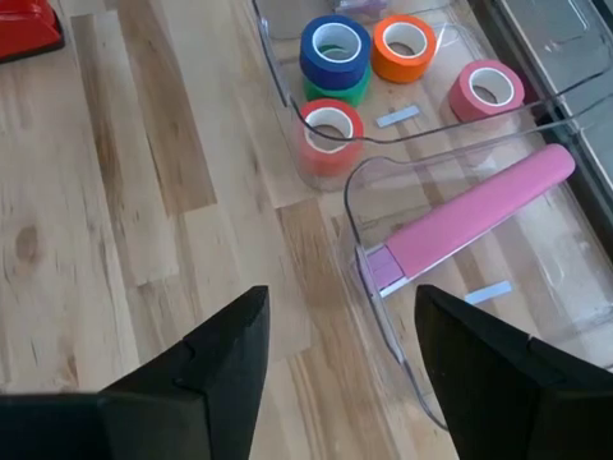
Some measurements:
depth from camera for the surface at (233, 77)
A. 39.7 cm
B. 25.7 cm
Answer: A
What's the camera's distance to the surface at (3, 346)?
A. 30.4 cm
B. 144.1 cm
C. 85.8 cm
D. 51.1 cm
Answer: A
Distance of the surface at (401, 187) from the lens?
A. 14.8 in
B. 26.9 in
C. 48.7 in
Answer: A
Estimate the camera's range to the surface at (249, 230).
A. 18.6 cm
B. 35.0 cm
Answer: B
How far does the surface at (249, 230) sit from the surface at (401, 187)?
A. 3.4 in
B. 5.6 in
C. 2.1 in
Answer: B
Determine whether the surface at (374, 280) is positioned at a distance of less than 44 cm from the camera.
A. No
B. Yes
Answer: B
